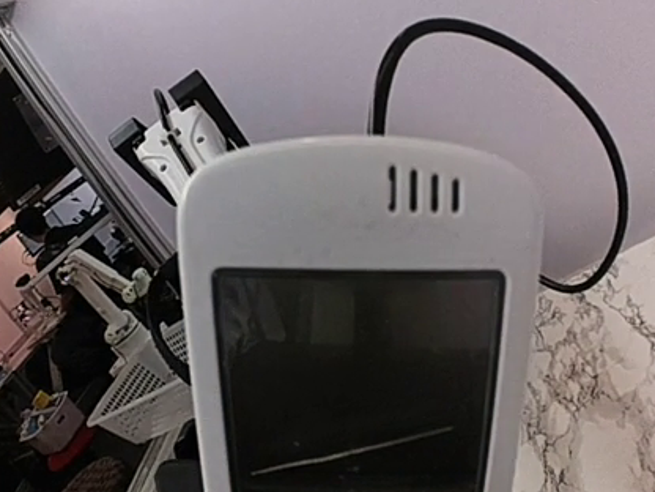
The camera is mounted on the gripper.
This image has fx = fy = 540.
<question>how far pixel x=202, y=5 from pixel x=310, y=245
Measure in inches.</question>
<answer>24.9 in</answer>
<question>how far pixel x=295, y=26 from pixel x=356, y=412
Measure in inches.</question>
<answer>23.9 in</answer>
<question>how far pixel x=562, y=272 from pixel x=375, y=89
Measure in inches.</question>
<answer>13.7 in</answer>
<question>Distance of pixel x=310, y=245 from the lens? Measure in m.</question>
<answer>0.069 m</answer>
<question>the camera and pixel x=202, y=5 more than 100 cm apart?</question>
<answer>no</answer>
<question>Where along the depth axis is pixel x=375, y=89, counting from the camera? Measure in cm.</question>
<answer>59.1 cm</answer>
